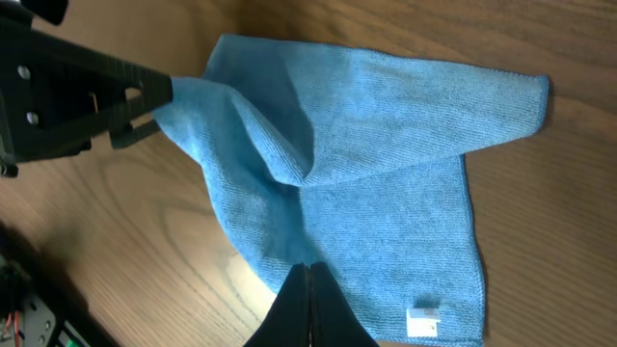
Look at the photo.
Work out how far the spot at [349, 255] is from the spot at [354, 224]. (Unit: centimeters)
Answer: Looks like 2.6 centimeters.
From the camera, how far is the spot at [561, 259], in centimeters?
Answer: The depth is 20.5 centimeters.
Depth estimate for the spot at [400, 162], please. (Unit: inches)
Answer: I'd say 9.4 inches.
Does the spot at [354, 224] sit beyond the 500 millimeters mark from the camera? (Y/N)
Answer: N
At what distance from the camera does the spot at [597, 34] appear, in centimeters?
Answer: It's 20.6 centimeters away.
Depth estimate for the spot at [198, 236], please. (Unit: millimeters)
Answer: The spot at [198, 236] sits about 318 millimeters away.
